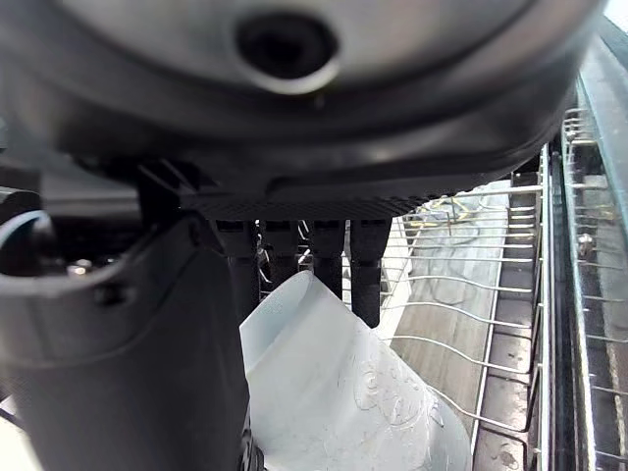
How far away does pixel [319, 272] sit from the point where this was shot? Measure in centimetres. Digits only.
15.6

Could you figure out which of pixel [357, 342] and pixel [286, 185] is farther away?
pixel [357, 342]

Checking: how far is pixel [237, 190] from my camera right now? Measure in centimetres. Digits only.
6.3

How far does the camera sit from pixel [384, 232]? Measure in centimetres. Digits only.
13.2

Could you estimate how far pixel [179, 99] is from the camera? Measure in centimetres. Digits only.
4.6

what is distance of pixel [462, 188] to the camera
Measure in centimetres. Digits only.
6.7

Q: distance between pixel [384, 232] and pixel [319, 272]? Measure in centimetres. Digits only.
4.2

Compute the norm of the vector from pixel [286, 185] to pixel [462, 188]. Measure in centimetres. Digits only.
4.0

